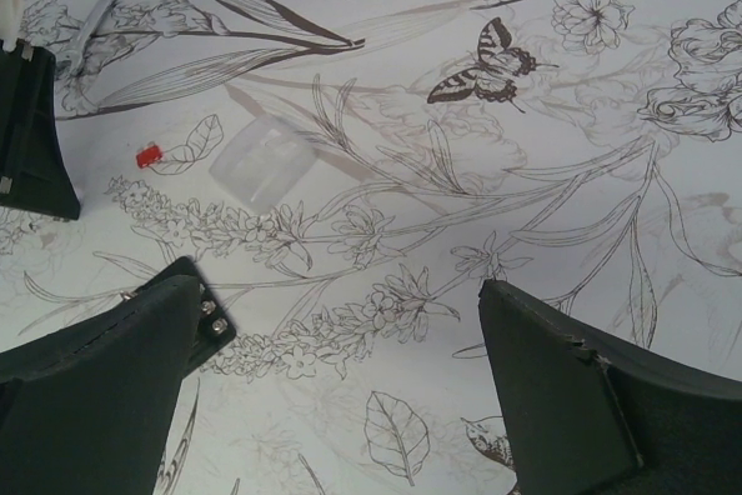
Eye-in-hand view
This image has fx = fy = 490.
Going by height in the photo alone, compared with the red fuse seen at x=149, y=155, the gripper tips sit lower.
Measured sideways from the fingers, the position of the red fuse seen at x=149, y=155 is 6 in to the left.
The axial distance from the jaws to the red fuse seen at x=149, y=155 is 8 in.
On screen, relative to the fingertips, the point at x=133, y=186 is higher.
